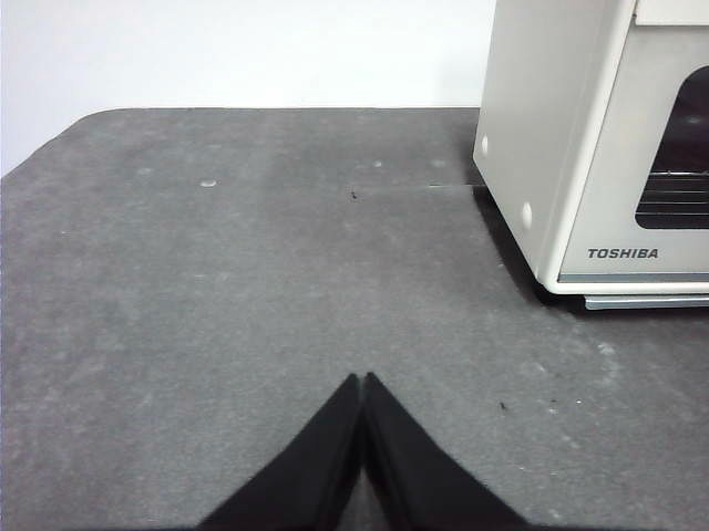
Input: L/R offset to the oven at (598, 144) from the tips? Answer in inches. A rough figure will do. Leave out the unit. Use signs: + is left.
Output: -5
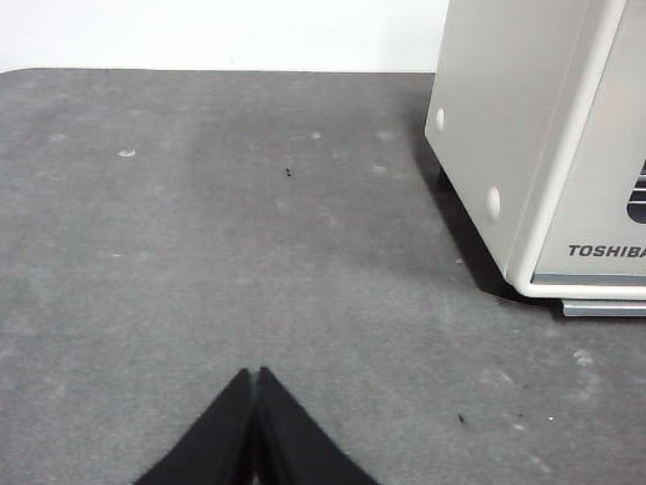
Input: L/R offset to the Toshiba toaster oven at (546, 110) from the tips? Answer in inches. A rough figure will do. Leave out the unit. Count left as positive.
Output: -5
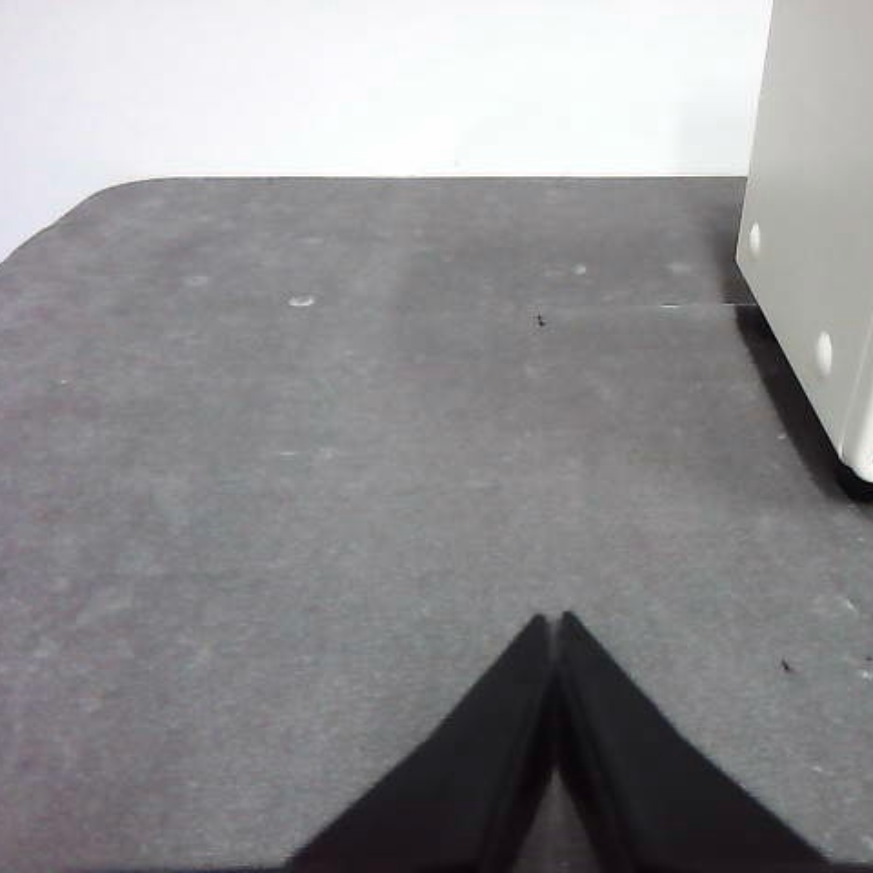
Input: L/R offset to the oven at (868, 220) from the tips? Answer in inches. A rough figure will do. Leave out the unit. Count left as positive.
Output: -4
